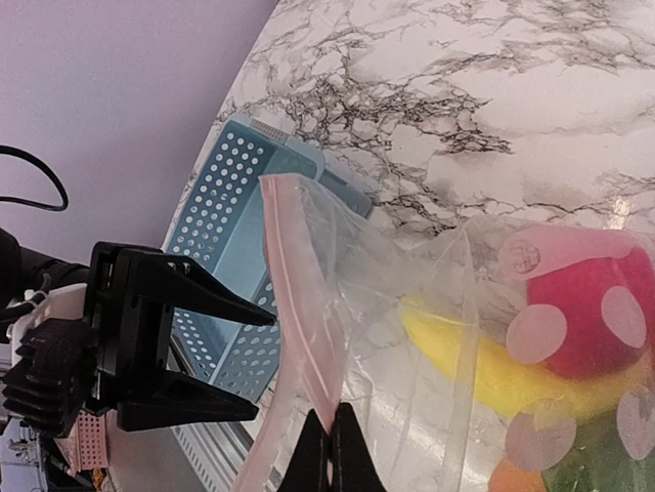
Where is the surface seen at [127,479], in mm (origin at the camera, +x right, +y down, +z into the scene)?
(-439, 538, 600)

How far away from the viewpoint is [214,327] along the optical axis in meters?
0.45

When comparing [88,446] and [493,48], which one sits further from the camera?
[88,446]

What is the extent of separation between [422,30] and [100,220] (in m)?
0.66

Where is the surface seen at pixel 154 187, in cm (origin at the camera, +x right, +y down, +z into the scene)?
(-34.4, -11.8, 67.5)

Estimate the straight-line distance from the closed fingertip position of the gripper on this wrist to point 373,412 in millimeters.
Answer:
210

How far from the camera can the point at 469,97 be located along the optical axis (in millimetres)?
284

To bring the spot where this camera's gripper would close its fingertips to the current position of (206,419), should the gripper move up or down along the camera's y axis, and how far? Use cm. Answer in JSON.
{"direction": "down", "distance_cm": 4.4}

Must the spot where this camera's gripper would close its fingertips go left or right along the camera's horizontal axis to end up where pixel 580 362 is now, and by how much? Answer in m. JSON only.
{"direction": "right", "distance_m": 0.170}

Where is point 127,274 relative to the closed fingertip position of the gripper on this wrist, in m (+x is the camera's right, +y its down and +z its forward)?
(-0.097, -0.037, 0.065)

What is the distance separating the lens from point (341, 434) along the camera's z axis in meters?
0.08

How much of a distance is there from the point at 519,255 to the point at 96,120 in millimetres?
700

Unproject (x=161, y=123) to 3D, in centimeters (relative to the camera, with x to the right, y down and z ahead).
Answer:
(-32.1, -24.3, 63.9)

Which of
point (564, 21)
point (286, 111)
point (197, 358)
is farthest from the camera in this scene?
point (286, 111)

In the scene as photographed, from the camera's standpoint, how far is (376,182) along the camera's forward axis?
33.6 cm

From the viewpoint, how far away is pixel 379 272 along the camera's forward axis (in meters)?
0.30

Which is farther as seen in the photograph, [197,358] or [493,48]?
[197,358]

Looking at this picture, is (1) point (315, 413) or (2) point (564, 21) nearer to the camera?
(1) point (315, 413)

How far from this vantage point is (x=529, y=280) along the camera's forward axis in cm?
22.4

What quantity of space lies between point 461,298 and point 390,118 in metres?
0.20

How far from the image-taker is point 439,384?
0.25 metres

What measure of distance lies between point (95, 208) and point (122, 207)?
5.7 cm

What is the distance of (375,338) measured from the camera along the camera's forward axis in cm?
29.3

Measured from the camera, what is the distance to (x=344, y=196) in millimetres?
303

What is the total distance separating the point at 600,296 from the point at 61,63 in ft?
2.65

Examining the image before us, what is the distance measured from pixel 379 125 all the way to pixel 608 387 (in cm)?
31.3

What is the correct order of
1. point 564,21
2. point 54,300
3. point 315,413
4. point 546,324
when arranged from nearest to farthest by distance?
point 315,413, point 54,300, point 546,324, point 564,21
